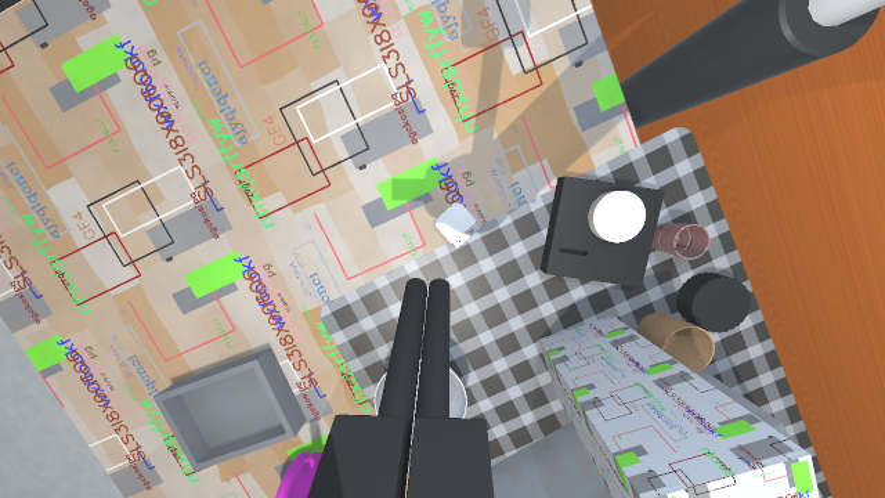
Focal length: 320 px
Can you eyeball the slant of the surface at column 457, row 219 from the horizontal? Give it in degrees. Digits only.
0
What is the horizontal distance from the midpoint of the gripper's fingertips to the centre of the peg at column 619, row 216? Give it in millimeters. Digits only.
175
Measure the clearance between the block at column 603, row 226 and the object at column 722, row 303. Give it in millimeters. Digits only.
53
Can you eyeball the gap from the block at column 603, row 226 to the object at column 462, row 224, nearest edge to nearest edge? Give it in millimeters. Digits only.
71
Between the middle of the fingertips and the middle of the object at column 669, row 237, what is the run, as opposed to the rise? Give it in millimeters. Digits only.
237
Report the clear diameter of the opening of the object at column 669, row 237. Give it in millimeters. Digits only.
30
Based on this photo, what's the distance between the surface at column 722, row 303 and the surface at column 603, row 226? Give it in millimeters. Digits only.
153
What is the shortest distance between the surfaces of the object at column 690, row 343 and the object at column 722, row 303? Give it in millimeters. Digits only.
8
